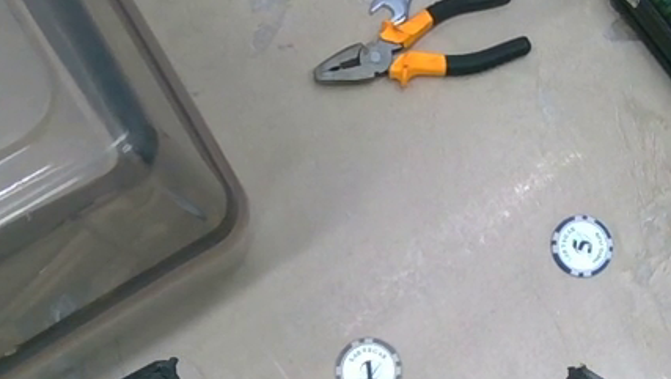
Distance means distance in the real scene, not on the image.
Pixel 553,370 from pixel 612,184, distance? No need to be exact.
13 cm

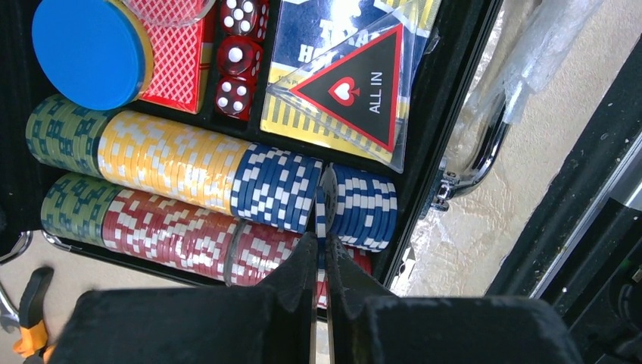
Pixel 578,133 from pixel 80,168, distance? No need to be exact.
26 cm

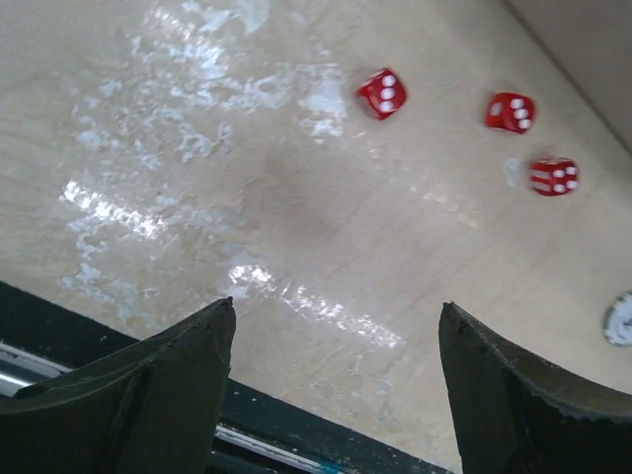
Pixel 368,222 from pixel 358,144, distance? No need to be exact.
4 cm

